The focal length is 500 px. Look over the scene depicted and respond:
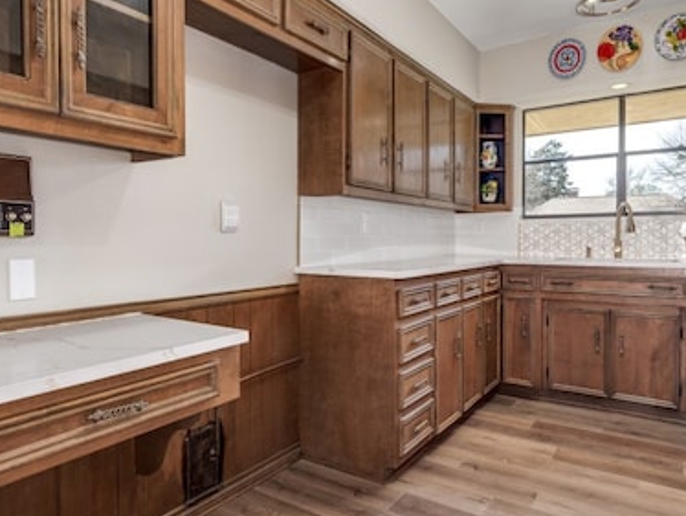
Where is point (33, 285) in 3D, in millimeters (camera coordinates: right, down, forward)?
(-952, 83, 1577)

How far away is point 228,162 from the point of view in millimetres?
2246

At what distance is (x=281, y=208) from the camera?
8.31ft

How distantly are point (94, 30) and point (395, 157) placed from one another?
5.94ft

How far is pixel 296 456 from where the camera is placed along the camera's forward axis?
103 inches

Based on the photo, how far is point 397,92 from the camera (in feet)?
9.68

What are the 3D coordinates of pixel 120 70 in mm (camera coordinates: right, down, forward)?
(-666, -562, 1514)

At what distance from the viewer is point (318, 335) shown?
2.57 m

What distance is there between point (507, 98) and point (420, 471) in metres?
3.07

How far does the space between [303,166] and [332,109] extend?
1.06 ft

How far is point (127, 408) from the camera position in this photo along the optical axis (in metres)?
1.27

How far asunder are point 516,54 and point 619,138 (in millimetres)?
1071

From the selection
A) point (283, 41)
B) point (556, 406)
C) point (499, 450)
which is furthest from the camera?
point (556, 406)

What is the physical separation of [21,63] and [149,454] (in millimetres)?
1296

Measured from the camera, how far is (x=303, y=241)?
266 cm

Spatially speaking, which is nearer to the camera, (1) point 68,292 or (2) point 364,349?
(1) point 68,292

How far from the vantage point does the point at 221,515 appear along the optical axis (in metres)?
2.13

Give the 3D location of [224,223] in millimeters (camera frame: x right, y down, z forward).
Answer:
(-515, -154, 2213)

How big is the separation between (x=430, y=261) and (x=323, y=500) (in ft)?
6.16

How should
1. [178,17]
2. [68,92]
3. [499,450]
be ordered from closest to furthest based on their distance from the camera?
[68,92] → [178,17] → [499,450]

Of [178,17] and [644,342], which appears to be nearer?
[178,17]

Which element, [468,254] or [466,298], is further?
[468,254]

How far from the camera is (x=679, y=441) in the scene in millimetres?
2810
